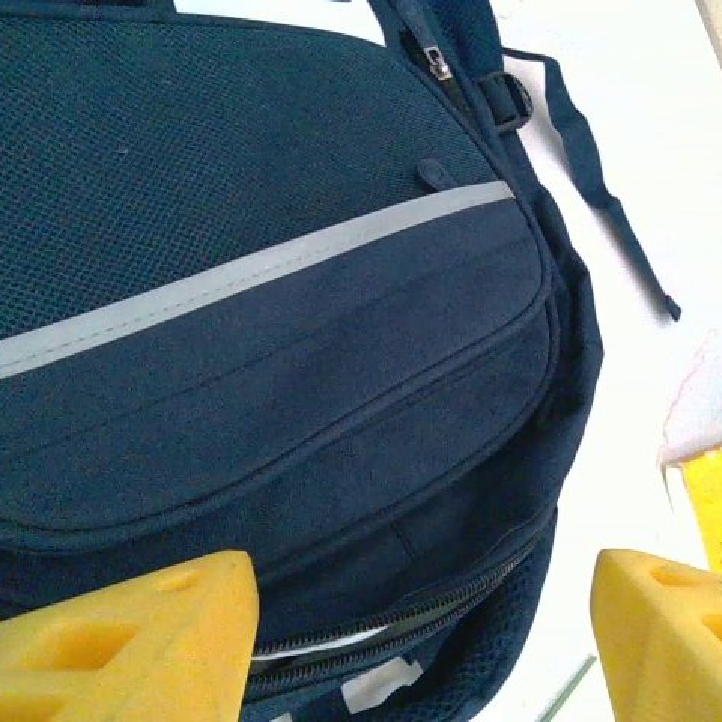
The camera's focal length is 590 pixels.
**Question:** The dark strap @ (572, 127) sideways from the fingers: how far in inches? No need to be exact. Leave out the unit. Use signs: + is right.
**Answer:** 4

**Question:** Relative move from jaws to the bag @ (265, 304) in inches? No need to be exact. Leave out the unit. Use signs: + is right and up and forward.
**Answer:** -2, 0, 4

